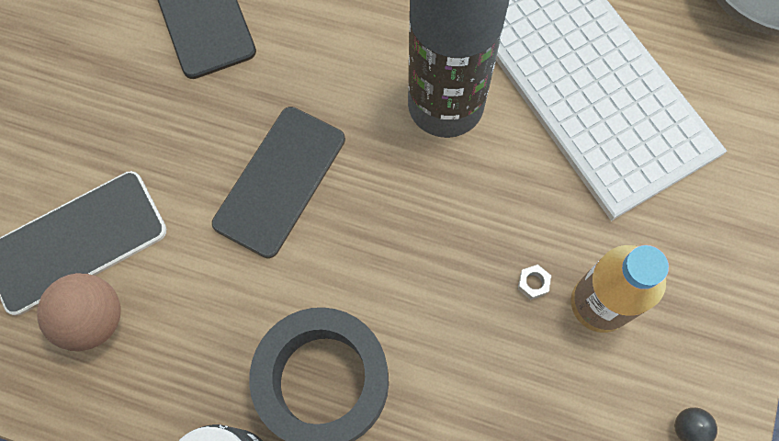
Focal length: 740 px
### Set the gripper width for the nut at column 540, row 275: how wide is it? In centimeters, please. Use a full sentence.
A grasp on the nut at column 540, row 275 requires a jaw opening of about 2.7 cm.

### Which one is farther, camera-wise: the nut at column 540, row 275 or the bottle at column 620, row 288? Use a full sentence.
When the nut at column 540, row 275 and the bottle at column 620, row 288 are compared by camera distance, the farther is the nut.

### What's the depth to the phone at column 77, row 240? In centimeters, please. Use a full sentence.
The phone at column 77, row 240 has a depth from the camera of 68.7 cm.

